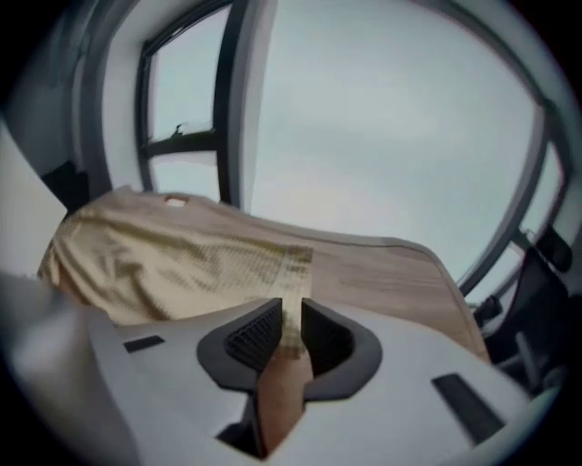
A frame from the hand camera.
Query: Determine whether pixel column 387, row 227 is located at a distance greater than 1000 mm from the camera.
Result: no
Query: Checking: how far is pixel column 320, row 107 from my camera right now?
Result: approx. 401 mm
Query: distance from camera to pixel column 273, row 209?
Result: approx. 688 mm
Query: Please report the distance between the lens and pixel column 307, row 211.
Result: approx. 642 mm
